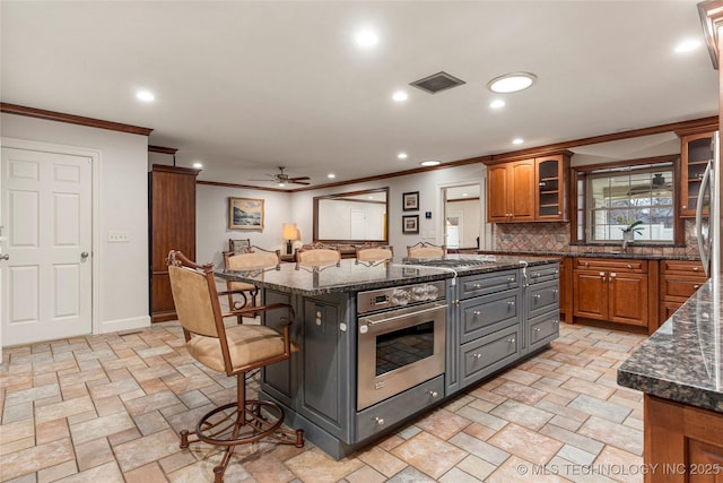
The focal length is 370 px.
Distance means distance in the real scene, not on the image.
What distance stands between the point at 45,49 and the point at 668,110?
17.6ft

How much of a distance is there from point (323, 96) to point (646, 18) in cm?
235

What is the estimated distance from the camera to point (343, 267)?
2.61m

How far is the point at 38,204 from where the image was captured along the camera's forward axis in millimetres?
3738

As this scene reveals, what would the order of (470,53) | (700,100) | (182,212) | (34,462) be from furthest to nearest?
(182,212)
(700,100)
(470,53)
(34,462)

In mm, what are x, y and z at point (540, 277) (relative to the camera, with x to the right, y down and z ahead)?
(1572, 317, 3205)

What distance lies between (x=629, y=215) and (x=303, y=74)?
452 centimetres

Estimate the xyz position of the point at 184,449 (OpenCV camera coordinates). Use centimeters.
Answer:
(-90, 106, 187)

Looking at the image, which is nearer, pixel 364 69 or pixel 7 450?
pixel 7 450

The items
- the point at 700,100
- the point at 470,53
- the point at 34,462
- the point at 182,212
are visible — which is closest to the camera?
the point at 34,462

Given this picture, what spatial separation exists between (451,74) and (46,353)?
4371 mm

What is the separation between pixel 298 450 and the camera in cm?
186

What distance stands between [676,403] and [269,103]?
3625 mm

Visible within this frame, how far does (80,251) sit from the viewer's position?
3.98 m

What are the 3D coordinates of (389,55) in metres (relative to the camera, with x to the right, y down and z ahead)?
(0.19, -1.30, 2.57)

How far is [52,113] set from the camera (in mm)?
3707

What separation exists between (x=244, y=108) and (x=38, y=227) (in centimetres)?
244

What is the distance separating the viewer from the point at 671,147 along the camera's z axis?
4316mm

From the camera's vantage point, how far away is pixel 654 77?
2.92m

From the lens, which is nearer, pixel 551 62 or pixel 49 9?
pixel 49 9

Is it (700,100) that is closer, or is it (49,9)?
(49,9)

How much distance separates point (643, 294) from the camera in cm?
401

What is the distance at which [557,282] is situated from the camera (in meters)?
3.50
